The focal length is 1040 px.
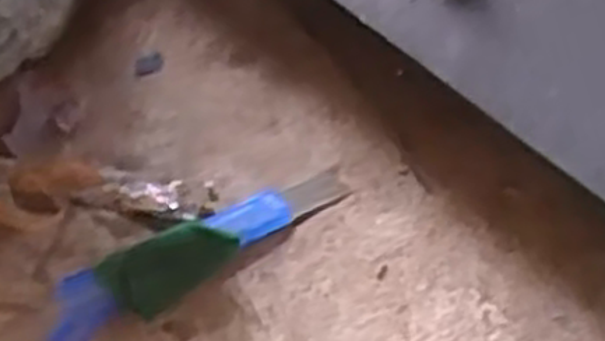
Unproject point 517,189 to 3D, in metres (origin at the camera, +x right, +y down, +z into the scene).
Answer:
(0.112, 0.010, 0.536)

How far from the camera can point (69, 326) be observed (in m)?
0.53

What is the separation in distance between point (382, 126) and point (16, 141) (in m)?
0.20

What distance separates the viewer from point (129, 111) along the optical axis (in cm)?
58.5

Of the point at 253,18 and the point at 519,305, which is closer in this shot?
the point at 519,305

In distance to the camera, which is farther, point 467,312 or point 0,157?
point 0,157

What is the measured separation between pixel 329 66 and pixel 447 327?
163 millimetres

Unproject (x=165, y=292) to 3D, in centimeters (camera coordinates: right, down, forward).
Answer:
(-6.8, 6.1, 52.8)

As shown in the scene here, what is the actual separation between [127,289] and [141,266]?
1.5cm

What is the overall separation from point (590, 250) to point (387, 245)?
0.339ft

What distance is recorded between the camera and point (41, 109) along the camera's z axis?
0.58 metres

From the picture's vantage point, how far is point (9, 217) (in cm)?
54.9

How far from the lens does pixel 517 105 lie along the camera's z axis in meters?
0.51

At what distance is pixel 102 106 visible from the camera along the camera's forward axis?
58.6 cm

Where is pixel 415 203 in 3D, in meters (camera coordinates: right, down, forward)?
(0.060, 0.017, 0.545)

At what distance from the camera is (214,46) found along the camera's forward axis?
1.948 feet

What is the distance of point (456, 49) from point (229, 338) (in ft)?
0.61

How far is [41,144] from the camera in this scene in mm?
578

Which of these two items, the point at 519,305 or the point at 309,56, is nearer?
the point at 519,305

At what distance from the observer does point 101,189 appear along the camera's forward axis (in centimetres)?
56.1

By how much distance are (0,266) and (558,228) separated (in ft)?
0.95
